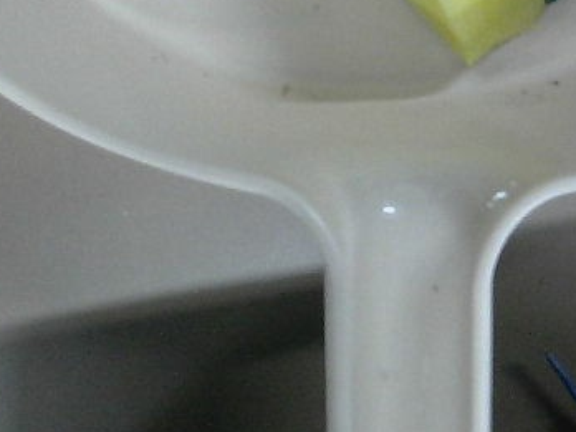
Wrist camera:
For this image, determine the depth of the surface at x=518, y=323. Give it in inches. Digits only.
9

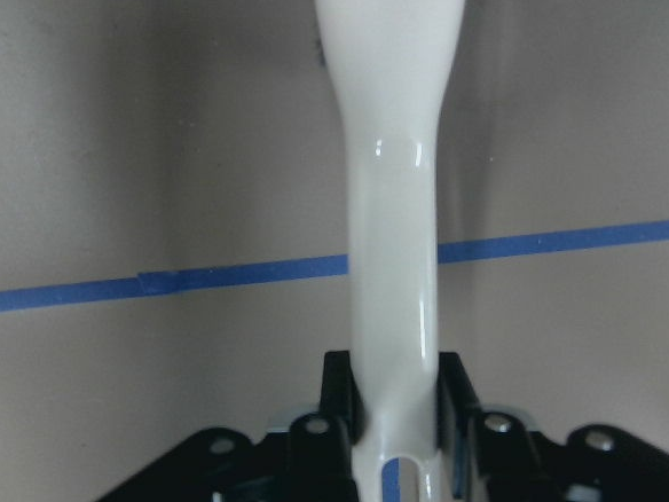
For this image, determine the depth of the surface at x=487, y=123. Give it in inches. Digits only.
8

